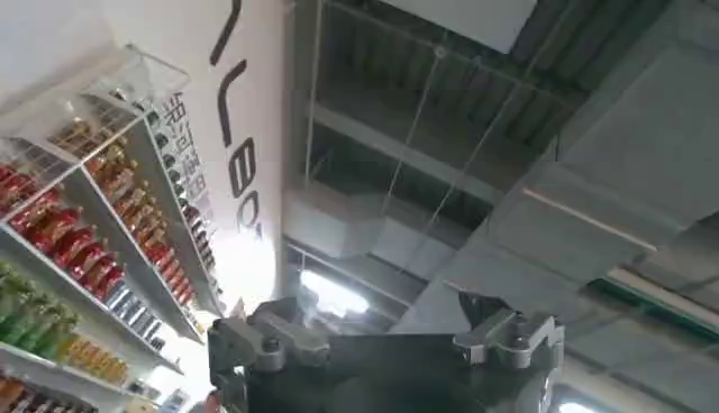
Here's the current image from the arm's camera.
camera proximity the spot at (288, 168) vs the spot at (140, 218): The spot at (140, 218)
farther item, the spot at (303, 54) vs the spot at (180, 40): The spot at (303, 54)
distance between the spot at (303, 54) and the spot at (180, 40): 1.73 m
